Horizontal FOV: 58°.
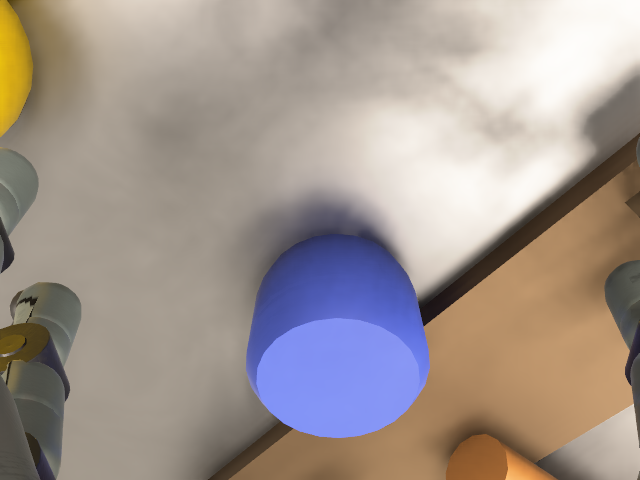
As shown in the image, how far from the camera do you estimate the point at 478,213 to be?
0.195 metres

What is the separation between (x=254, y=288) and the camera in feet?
0.694

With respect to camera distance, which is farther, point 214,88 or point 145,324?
point 145,324

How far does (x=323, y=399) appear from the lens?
0.588 feet

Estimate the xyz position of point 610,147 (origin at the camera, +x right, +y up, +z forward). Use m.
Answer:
(0.092, 0.029, 0.182)

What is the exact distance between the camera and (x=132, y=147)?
0.183 metres

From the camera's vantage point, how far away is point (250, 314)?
0.218m

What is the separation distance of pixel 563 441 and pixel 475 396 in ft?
0.156

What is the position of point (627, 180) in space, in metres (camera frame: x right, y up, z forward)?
(0.095, 0.018, 0.177)

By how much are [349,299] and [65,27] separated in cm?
11.3

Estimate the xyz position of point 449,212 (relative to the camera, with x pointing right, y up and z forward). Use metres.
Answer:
(0.044, 0.009, 0.194)

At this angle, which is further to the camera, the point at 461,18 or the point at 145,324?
the point at 145,324

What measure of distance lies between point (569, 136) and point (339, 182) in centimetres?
7.4

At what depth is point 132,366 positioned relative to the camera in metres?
0.232

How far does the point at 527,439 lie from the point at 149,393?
15.9cm

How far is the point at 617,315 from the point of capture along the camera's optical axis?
133 mm

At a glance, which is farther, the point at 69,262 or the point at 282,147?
the point at 69,262

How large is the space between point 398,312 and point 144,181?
0.093m

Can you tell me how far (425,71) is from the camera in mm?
170

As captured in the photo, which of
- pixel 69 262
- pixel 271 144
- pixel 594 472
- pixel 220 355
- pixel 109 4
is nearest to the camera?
pixel 109 4

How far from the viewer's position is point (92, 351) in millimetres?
228

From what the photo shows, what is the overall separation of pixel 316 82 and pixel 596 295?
12.1 cm

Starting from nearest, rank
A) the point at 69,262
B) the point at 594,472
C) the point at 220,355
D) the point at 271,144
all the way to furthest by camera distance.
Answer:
the point at 271,144 → the point at 69,262 → the point at 220,355 → the point at 594,472
